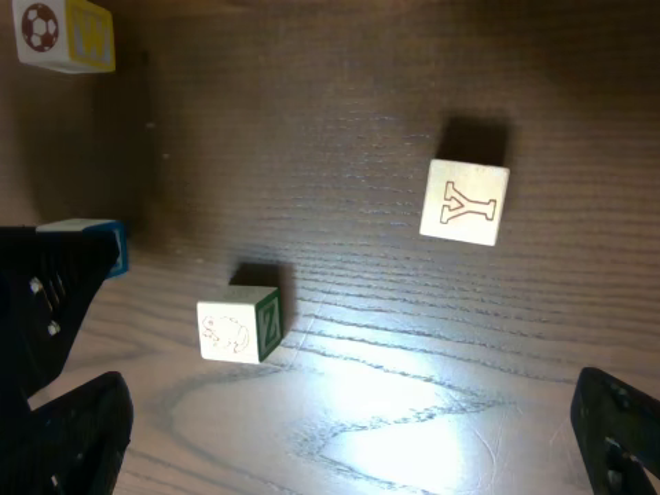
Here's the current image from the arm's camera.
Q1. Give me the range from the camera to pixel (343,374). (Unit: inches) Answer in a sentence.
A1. Relative to the camera, pixel (343,374) sits at a depth of 9.0 in.

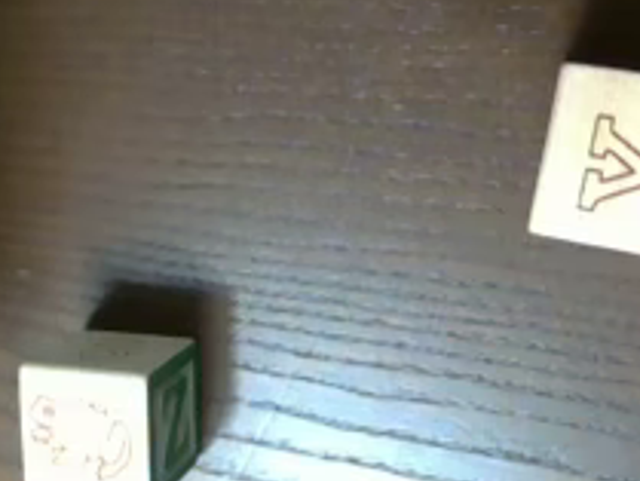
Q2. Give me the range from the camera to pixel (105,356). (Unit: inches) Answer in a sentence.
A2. Relative to the camera, pixel (105,356) sits at a depth of 8.3 in.

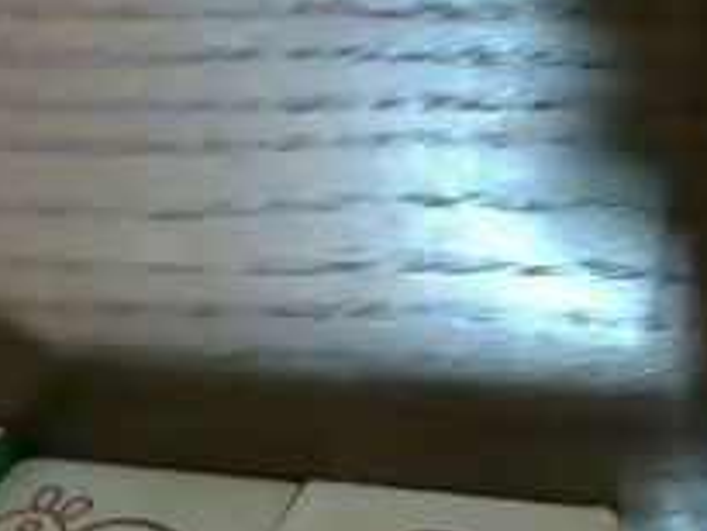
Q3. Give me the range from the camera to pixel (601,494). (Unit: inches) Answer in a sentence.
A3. Relative to the camera, pixel (601,494) sits at a depth of 3.8 in.

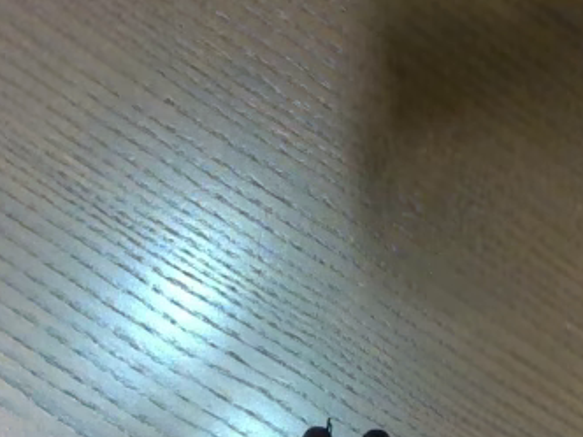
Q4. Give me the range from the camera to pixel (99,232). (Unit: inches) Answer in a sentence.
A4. Relative to the camera, pixel (99,232) sits at a depth of 6.4 in.

